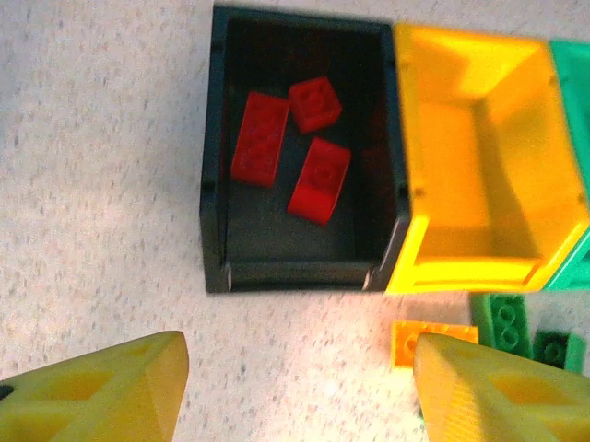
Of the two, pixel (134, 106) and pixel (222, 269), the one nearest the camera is pixel (222, 269).
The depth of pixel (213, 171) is 7.8 in.
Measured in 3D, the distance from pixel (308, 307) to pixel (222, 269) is 3.1 in.
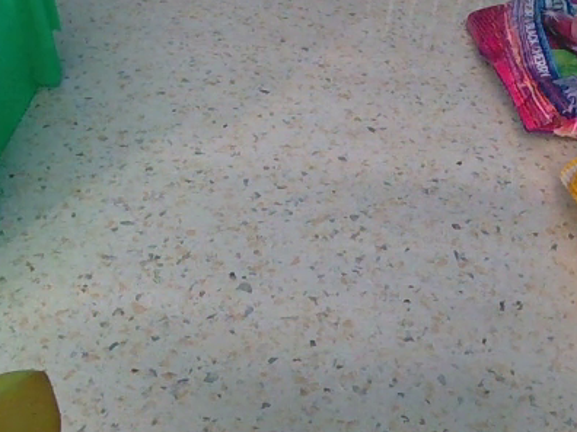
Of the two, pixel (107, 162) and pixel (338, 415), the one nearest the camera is pixel (338, 415).
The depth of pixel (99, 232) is 8.7 in.
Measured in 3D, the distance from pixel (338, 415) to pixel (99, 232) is 4.4 in.
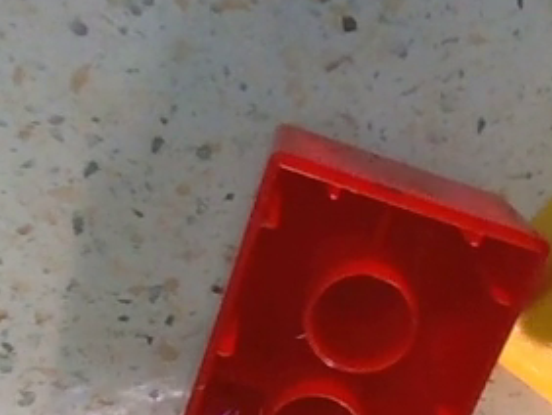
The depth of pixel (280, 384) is 3.6 in.
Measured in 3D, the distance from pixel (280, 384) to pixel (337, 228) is 0.8 in.
